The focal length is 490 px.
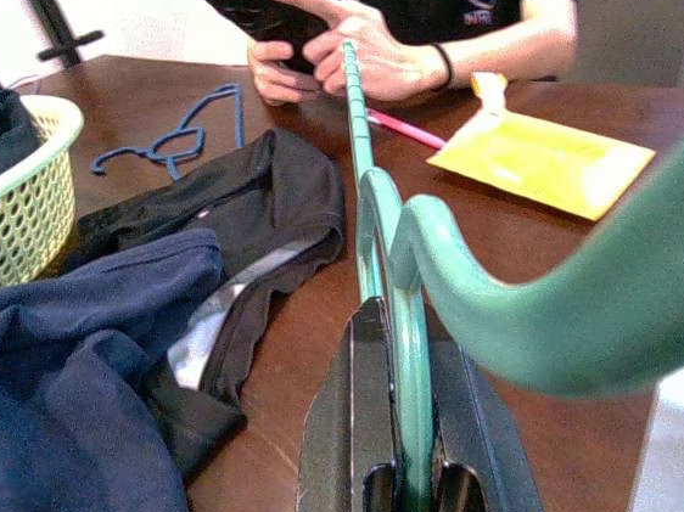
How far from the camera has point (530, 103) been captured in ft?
1.645

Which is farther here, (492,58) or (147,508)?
(492,58)

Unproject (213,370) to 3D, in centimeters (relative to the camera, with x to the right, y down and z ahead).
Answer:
(-7.3, 6.5, 28.9)

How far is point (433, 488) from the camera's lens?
6.7 cm

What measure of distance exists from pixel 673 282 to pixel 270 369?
262mm

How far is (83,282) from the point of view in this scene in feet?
0.932

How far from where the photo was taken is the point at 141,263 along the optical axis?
0.296 meters

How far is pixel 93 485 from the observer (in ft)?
0.701

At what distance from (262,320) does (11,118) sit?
334mm

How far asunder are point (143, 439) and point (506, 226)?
0.860ft

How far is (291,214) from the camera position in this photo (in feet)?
1.301

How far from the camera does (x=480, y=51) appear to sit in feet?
1.744

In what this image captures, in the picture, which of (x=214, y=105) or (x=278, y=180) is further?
(x=214, y=105)

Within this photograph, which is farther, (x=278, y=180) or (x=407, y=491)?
(x=278, y=180)

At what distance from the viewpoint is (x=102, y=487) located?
21.4 cm

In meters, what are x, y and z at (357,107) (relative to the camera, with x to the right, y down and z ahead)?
(0.005, -0.051, 0.167)

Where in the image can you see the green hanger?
(403, 319)
